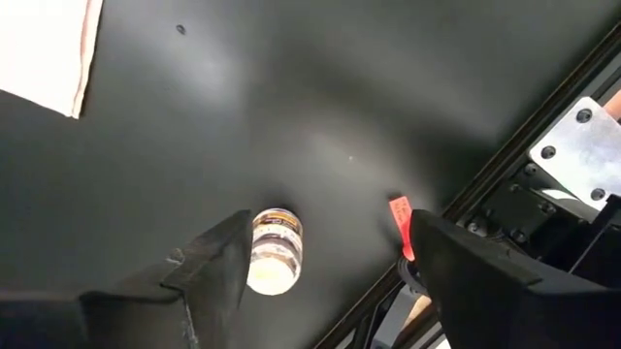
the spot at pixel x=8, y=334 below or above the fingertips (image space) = below
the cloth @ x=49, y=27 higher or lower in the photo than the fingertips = higher
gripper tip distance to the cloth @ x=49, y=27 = 21.7 cm
